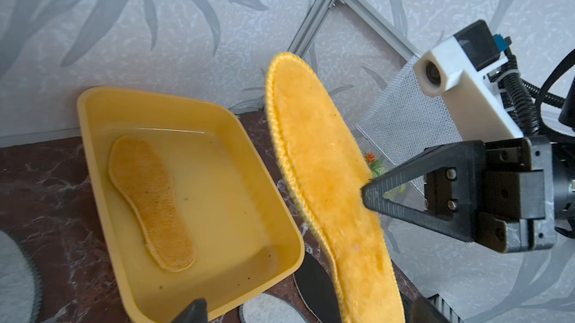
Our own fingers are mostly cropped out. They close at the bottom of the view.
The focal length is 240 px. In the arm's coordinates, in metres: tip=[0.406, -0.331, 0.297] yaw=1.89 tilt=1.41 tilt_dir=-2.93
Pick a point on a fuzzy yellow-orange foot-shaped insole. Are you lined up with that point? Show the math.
Fuzzy yellow-orange foot-shaped insole: at (326, 172)
Spot straight below the gripper: below the picture
Gap right in the picture ~ 0.009 m
Gap up in the picture ~ 0.084 m
Picture right, in the arm's axes = (cos(yaw), sin(yaw)) = (cos(1.89), sin(1.89)) = (-0.314, 0.949)
Picture up, in the arm's axes = (-sin(yaw), cos(yaw)) = (-0.949, -0.314)
Move = gap right * picture right + gap up * picture up = 0.009 * (-0.314, 0.949) + 0.084 * (-0.949, -0.314) = (-0.083, -0.018) m
Target = tip + move = (0.406, -0.331) + (-0.083, -0.018) = (0.323, -0.349) m
Distance to move = sqrt((-0.083)**2 + (-0.018)**2) = 0.085 m
Lined up (within 0.02 m)? 0.085 >= 0.02, so no
